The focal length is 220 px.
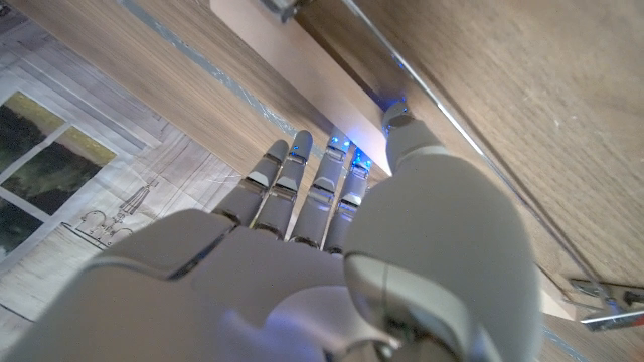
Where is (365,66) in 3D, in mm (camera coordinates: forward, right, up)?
(103, 18, 52)

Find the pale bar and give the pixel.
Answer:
(301, 77)

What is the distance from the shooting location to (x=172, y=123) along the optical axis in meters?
0.286

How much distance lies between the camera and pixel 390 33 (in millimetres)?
88

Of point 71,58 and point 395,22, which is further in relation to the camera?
point 71,58

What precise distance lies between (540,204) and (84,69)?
496 mm

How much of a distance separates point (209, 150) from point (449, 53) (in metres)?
0.285

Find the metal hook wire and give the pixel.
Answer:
(483, 151)

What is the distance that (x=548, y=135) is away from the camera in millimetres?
86

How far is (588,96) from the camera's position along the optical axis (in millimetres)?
73

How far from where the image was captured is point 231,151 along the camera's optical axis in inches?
10.04

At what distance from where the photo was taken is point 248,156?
0.243 meters

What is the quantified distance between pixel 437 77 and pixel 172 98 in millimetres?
250

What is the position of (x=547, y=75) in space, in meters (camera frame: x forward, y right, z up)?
(0.075, 0.074, 0.035)

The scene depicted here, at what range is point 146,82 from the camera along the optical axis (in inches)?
9.23

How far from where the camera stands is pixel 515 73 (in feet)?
0.257

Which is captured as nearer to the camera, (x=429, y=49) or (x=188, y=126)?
(x=429, y=49)

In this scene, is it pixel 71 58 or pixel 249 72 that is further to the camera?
pixel 71 58
